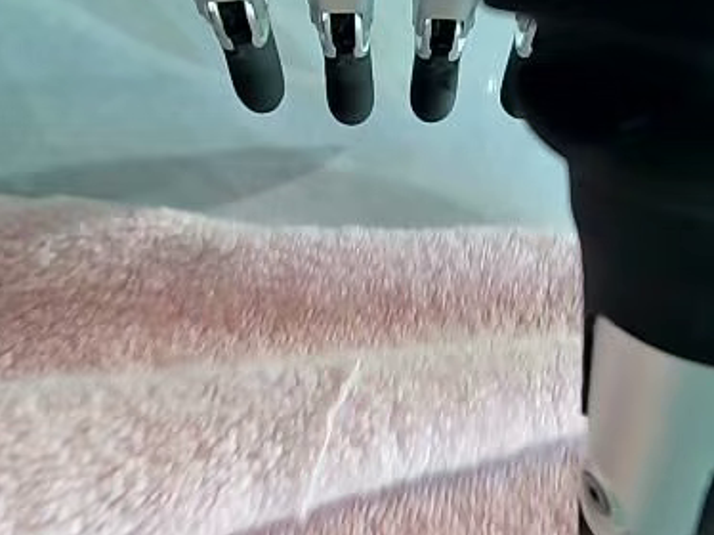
closest to cam between the surface at 678,264 and the surface at 634,457?

The surface at 678,264.

Need the farther of the surface at 216,8 and the surface at 627,524 from the camera.

The surface at 216,8.

Report the depth value at the surface at 630,178. Report lengths in mm. No need to be exact. Don't use digits.

Fifty-nine millimetres.

Is the surface at 693,493 at a shallower depth than the surface at 2,276? True or false?

True.

how far apart the surface at 693,493 and the surface at 634,457
Report lengths in mm. No need to be exact. Don't use digits.

Ten millimetres.

